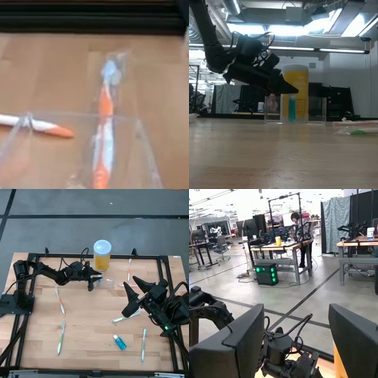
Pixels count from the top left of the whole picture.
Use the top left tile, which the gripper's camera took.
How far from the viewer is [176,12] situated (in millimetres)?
542

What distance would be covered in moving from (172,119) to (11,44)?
0.723 ft

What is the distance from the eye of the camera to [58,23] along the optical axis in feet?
1.657

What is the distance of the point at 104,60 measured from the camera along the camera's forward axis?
437 millimetres

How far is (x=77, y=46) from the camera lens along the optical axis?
1.536ft

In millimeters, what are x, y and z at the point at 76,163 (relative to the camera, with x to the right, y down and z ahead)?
(-13, 49, 280)

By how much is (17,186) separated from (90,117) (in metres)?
0.100

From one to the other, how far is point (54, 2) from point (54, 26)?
0.058 m

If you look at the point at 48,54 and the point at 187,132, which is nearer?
the point at 187,132

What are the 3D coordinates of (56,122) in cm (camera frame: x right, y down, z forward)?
(-3.1, 2.3, 32.5)

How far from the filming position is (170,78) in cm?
40.7

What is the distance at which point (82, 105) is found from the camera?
13.85 inches

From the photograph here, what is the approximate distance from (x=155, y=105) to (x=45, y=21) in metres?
0.205

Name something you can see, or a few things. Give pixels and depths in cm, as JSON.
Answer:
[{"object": "orange toothbrush", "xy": [101, 142], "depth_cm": 30.2}]

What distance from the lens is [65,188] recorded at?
0.257 m

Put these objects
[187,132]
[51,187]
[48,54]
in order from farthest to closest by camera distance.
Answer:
[48,54] → [187,132] → [51,187]

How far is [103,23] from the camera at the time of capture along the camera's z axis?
0.506 metres
